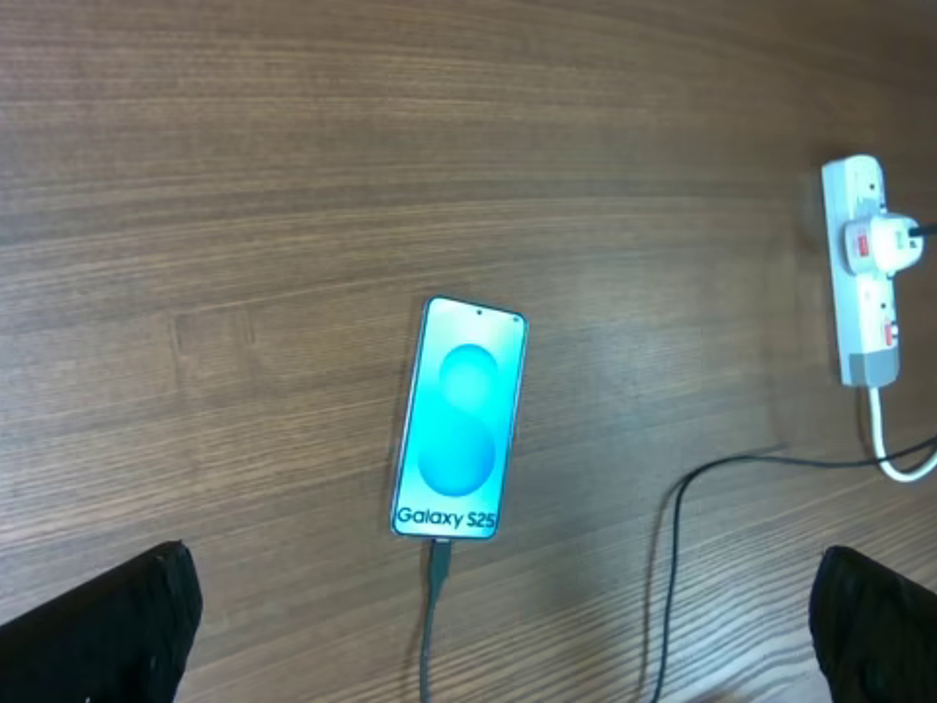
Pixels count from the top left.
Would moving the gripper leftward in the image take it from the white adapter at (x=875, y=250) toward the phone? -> yes
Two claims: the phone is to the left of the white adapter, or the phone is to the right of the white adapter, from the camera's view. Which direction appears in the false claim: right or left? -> right
